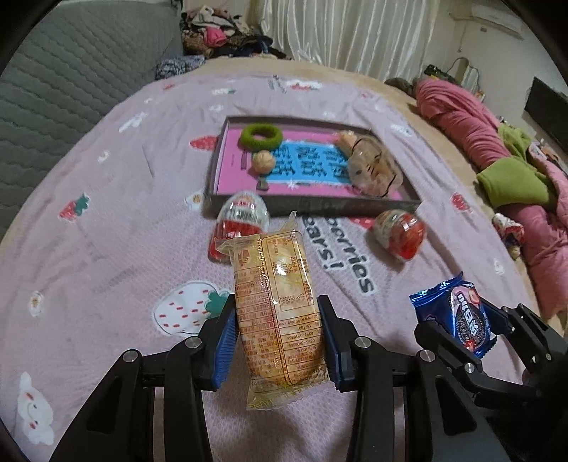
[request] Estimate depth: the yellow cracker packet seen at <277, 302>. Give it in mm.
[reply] It's about 101 mm away.
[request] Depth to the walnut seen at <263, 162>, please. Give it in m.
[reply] The walnut seen at <263, 162> sits about 0.293 m away.
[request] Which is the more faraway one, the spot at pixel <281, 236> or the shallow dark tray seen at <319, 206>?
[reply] The shallow dark tray seen at <319, 206> lies farther out.
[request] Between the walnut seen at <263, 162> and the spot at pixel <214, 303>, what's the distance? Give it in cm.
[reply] The distance is about 20.1 cm.
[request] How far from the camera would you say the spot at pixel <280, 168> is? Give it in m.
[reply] Approximately 0.323 m.
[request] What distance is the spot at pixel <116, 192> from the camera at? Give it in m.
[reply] Approximately 0.254 m.
